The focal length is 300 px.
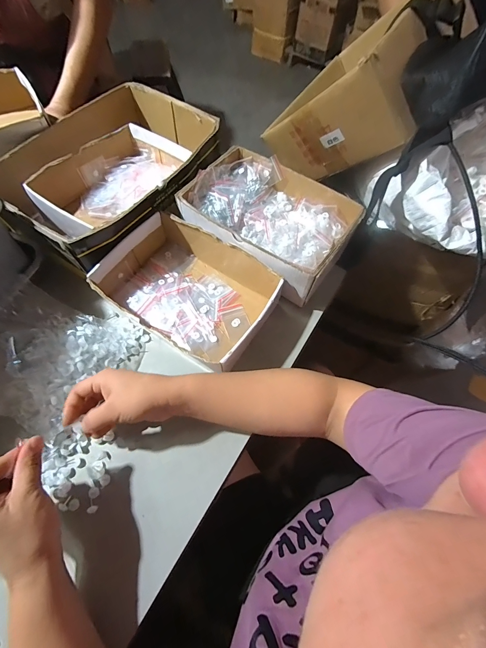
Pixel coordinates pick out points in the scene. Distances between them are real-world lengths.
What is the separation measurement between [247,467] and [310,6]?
9.254 ft

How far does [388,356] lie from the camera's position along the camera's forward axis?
0.80 meters

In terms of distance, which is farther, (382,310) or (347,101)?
(382,310)

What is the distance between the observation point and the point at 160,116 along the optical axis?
0.57 m

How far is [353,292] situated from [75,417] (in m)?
0.54

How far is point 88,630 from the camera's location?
279mm

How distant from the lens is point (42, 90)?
0.67 m

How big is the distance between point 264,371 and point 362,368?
60.9cm

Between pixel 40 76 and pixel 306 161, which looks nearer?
pixel 306 161

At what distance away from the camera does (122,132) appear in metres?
0.56

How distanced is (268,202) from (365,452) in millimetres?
413

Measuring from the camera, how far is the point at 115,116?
0.57 m

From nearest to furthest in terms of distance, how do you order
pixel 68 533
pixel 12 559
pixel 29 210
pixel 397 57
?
1. pixel 12 559
2. pixel 68 533
3. pixel 397 57
4. pixel 29 210

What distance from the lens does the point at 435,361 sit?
2.651 feet

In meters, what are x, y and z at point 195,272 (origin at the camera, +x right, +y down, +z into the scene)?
(-0.082, -0.088, 0.509)

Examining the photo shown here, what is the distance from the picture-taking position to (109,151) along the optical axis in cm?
56.6

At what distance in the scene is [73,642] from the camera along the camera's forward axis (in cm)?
26.1

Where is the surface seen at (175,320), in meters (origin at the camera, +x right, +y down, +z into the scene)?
(-0.104, -0.005, 0.461)

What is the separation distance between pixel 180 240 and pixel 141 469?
356 millimetres

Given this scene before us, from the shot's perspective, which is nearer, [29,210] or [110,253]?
[110,253]

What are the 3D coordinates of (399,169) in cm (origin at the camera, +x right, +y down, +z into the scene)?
(20.8, -20.5, 39.7)

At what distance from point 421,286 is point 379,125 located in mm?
299

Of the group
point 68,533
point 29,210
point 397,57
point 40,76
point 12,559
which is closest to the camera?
point 12,559
